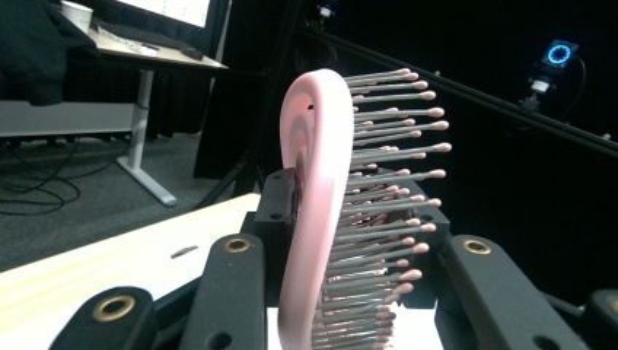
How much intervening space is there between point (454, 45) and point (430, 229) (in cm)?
128.0

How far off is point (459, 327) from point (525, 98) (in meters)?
1.242

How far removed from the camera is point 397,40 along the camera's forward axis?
125.6cm

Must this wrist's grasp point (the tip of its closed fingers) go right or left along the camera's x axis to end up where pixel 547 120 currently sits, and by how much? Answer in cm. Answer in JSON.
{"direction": "right", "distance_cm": 77.5}

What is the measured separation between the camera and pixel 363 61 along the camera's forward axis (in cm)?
135.5

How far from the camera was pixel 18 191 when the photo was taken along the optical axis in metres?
1.330

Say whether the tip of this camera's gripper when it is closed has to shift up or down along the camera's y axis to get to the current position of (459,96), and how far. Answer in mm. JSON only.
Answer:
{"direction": "up", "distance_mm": 296}

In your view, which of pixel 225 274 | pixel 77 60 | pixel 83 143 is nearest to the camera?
pixel 225 274

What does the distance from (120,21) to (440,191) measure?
1618 mm

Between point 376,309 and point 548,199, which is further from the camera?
point 548,199

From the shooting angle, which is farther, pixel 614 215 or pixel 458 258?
pixel 614 215

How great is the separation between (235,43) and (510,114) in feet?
3.748

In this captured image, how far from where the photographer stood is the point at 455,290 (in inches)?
2.81

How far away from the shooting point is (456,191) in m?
1.246

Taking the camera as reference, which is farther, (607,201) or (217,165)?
(217,165)

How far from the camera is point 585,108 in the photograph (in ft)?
3.255

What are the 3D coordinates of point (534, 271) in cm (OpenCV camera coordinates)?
(82.2, 35.3, 114.6)

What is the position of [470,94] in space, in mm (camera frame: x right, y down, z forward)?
(575, -290, 1126)

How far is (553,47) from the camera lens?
0.993 meters

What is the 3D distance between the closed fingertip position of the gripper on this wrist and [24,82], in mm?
893

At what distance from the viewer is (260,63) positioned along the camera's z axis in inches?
57.78

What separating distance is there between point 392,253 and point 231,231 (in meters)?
0.488

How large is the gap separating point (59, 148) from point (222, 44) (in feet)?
3.545

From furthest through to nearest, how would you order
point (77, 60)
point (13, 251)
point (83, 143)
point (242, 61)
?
point (83, 143) → point (242, 61) → point (13, 251) → point (77, 60)

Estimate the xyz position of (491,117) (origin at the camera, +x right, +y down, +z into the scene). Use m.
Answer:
(0.658, -0.208, 1.133)

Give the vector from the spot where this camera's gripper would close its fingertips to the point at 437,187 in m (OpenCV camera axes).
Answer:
(0.511, 0.042, 1.164)

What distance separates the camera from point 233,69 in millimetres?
1348
